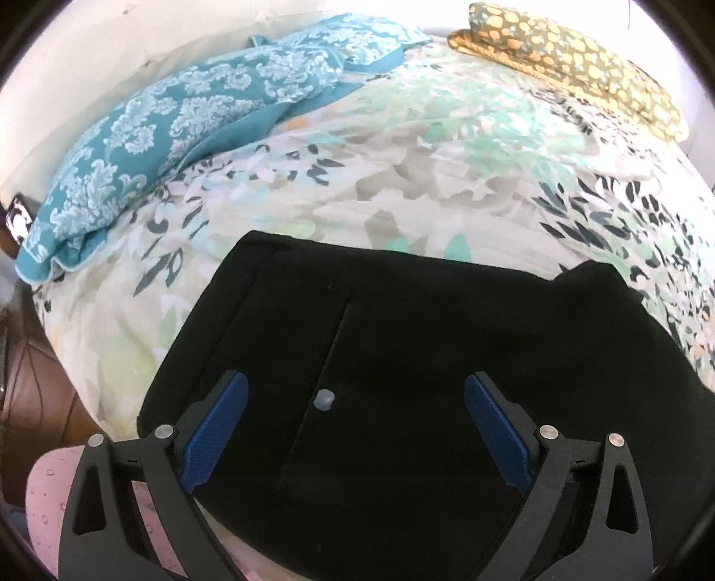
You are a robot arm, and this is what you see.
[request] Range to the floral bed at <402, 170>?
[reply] 28.6 cm from the camera.
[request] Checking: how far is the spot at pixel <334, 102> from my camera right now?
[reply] Its depth is about 41.3 cm.
